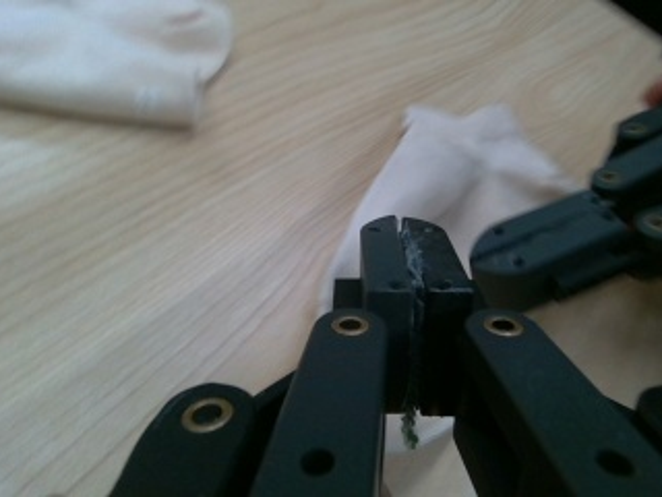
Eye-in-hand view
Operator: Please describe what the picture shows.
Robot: The picture shows a black robotic gripper with closed jaws above a pale cloth item on a light wood-grain surface, with another pale cloth item at the upper left and a second black mechanical part at the right.
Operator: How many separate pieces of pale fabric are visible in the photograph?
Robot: Two separate pieces of pale fabric are visible.
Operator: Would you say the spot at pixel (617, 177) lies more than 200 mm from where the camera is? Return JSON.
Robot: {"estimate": false}
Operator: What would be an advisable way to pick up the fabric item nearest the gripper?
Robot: Pinch a raised fold and lift gently.
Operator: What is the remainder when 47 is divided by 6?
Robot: The remainder is 5.
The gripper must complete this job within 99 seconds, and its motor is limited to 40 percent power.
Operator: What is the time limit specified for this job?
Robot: 99 seconds
